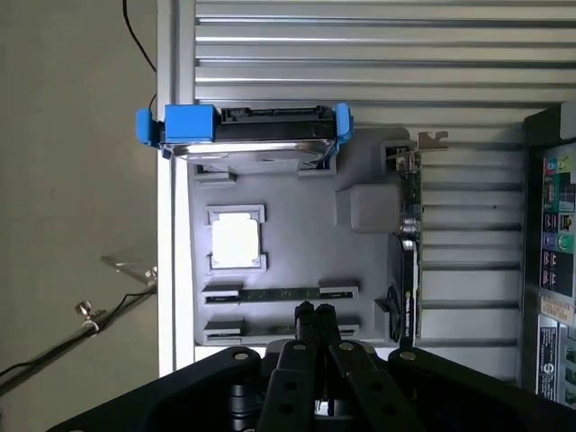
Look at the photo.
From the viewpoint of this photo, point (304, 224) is 342 mm away.
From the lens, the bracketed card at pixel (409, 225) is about 274 mm away.
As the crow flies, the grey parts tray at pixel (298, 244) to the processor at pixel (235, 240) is 61 mm.
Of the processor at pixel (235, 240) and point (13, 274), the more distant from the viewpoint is point (13, 274).
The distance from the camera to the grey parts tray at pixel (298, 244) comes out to 343 mm.
